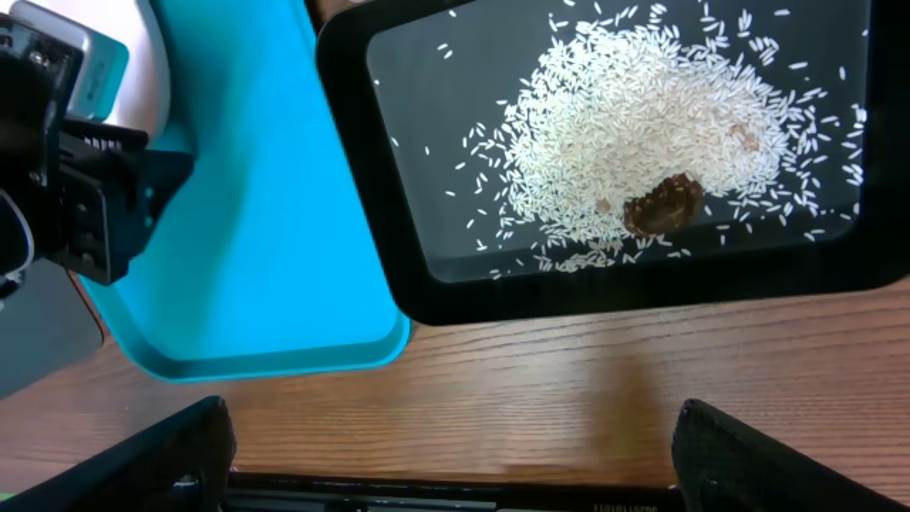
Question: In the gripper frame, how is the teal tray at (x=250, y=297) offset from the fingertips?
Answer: 16.6 cm left, 11.8 cm down and 25.5 cm forward

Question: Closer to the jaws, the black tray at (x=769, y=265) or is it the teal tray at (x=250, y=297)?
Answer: The black tray

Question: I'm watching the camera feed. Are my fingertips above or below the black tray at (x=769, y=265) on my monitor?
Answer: Below

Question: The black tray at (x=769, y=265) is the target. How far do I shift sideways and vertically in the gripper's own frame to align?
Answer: 17.7 cm right and 4.1 cm down

